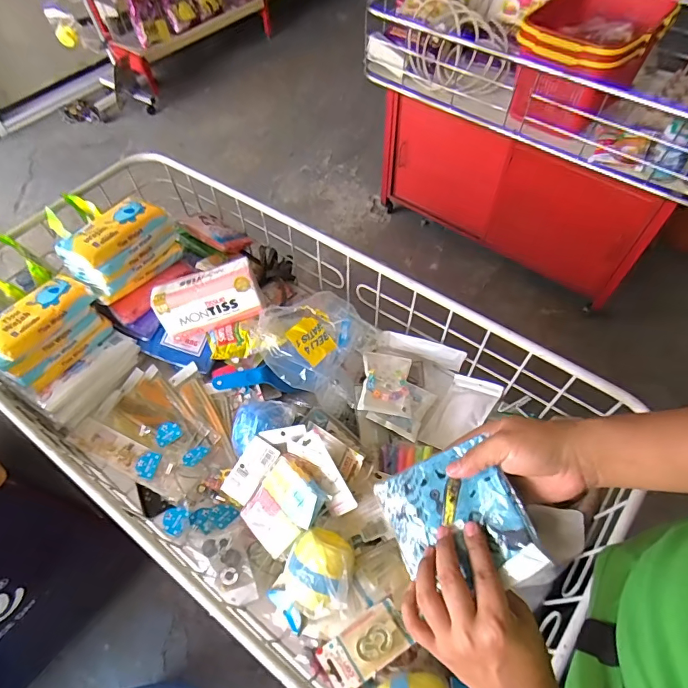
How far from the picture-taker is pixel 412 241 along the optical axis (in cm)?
212.2

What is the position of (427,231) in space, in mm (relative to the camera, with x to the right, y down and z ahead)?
(397, -523, 2144)

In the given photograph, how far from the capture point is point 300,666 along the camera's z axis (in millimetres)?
607

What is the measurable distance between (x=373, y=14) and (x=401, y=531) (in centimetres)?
171.8

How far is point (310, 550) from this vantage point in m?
0.58

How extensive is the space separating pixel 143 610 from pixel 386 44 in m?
2.00

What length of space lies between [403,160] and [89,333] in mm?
1464

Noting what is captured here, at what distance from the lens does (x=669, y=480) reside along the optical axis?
0.35 meters

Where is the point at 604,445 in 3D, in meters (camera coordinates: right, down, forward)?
(0.219, 0.087, 0.358)

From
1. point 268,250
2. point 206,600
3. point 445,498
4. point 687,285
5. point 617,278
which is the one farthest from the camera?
point 687,285

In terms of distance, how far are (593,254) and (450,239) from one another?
2.289 feet

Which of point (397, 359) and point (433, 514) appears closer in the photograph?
point (433, 514)

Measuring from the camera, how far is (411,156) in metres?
1.85

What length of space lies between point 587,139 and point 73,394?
1.49 metres

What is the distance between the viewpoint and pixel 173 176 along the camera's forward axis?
110.7 centimetres

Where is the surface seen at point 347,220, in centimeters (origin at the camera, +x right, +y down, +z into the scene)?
(1.7, -59.3, 221.9)

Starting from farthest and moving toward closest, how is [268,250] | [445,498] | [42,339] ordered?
1. [268,250]
2. [42,339]
3. [445,498]

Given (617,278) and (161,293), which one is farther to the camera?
(617,278)

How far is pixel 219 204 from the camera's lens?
3.484 feet

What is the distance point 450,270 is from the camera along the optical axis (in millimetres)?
2045

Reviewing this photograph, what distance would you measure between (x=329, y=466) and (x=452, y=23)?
157.4 centimetres

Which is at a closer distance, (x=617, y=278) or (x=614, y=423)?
(x=614, y=423)

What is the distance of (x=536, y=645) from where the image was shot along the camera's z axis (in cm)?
32.8
